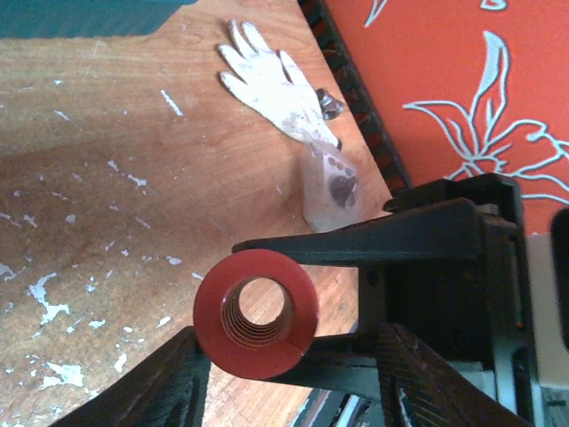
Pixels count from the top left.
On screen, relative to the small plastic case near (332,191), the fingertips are lower.
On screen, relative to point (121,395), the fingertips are higher.
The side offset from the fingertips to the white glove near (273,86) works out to 2.6 centimetres left.
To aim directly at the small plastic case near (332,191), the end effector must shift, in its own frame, down.
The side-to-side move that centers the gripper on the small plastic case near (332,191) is 4.4 centimetres right.
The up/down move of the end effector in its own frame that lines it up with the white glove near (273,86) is 3.3 centimetres up.
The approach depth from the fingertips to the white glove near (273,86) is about 38.5 centimetres.
